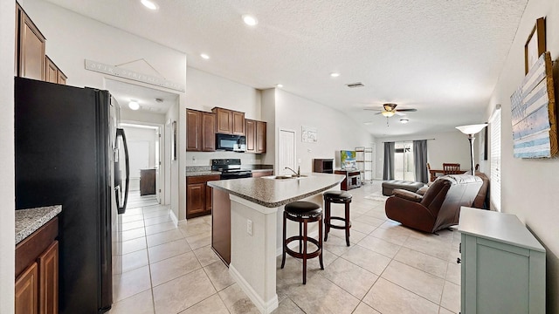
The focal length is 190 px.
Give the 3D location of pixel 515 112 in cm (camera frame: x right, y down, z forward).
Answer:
(205, -39, 161)

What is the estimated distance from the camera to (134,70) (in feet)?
9.52

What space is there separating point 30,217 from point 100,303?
2.90 feet

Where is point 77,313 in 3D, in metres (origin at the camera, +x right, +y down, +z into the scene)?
(-1.45, 1.12, 1.33)

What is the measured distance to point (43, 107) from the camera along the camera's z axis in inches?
49.2

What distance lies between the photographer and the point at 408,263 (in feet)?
7.19

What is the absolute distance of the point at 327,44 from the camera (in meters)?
2.89

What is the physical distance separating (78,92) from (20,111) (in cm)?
31

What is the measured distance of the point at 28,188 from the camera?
3.89 feet

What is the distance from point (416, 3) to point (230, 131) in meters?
3.70

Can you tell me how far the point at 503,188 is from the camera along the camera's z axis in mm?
2467

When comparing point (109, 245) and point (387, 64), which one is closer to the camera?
point (109, 245)

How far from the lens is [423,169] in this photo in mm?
9227

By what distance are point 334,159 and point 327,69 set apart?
412 cm

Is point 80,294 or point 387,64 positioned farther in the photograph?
point 387,64

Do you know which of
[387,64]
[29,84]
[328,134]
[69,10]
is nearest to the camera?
[29,84]

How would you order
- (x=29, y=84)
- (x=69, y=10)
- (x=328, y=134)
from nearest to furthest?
1. (x=29, y=84)
2. (x=69, y=10)
3. (x=328, y=134)

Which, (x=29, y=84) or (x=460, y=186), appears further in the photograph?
(x=460, y=186)

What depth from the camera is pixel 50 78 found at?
192cm

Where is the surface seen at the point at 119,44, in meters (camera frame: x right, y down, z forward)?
(-2.40, -1.68, 2.78)

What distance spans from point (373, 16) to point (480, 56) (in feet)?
6.88

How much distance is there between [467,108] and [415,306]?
260 inches

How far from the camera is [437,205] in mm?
2820
